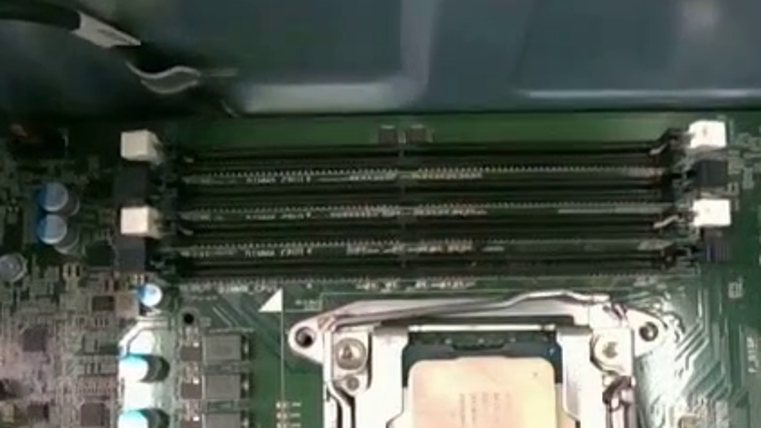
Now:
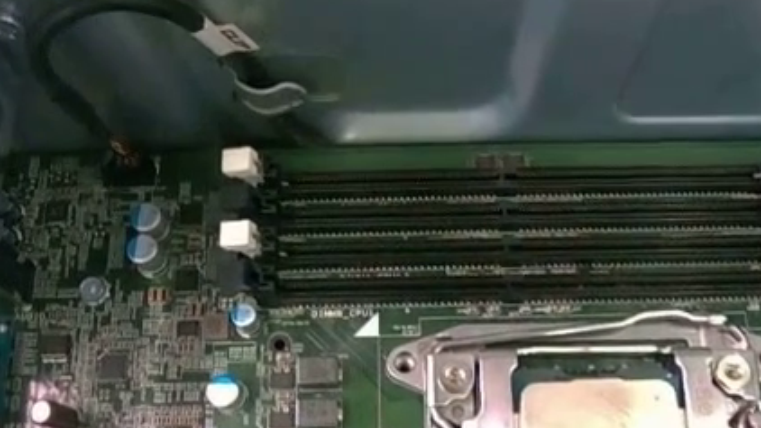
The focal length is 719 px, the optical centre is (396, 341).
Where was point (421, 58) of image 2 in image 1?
[310, 44]
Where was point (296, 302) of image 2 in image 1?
[204, 278]
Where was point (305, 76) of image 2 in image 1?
[200, 54]
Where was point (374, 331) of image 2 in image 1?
[277, 306]
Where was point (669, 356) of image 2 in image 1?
[553, 333]
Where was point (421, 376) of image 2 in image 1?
[319, 350]
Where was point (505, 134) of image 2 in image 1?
[408, 105]
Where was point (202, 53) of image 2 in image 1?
[87, 44]
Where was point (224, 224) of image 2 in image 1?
[124, 211]
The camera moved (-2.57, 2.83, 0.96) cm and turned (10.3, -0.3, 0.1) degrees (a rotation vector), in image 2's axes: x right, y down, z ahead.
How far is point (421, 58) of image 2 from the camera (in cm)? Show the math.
Same point in image 1: (310, 44)
Lens distortion: small
With the camera's turn undone = (310, 44) rotated by (-10.3, 0.3, -0.1) degrees = (318, 187)
Shift in y = 187 − 58 = 129 px
Pixels from centre = 187 − 341 = -154 px
Depth = (focal length × move down − pixels from centre × move ahead) ÷ shift = (719 × 2.83 − (-154) × 0.96) ÷ 129 = (2034.77 − (-147.84)) ÷ 129 = 2182.61 ÷ 129 = 16.9 cm
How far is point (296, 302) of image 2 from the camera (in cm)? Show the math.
Same point in image 1: (204, 278)
Lens distortion: small
With the camera's turn undone = (204, 278) rotated by (-10.3, 0.3, -0.1) degrees = (208, 408)
Shift in y = 408 − 302 = 106 px
Pixels from centre = 408 − 341 = 67 px
Depth = (focal length × move down − pixels from centre × move ahead) ÷ shift = (719 × 2.83 − 67 × 0.96) ÷ 106 = (2034.77 − 64.32) ÷ 106 = 1970.45 ÷ 106 = 18.6 cm
